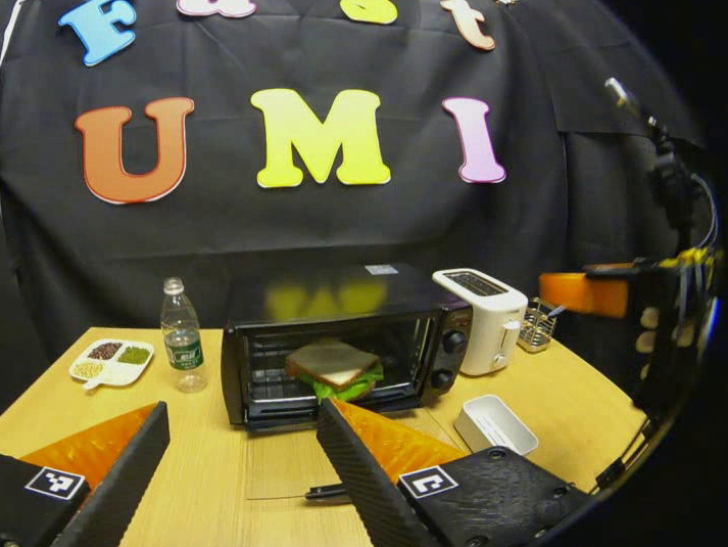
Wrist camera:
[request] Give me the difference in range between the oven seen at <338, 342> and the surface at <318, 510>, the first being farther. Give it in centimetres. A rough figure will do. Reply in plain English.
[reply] The extra depth of the oven seen at <338, 342> over the surface at <318, 510> is 22 cm.
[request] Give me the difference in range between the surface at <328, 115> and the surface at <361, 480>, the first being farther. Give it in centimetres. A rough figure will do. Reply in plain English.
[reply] The extra depth of the surface at <328, 115> over the surface at <361, 480> is 58 cm.
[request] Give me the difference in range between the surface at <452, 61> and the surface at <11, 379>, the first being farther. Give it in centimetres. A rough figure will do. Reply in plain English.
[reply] The extra depth of the surface at <452, 61> over the surface at <11, 379> is 37 cm.
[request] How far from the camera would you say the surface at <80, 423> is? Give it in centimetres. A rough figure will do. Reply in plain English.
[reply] The distance between the camera and the surface at <80, 423> comes out to 27 cm.
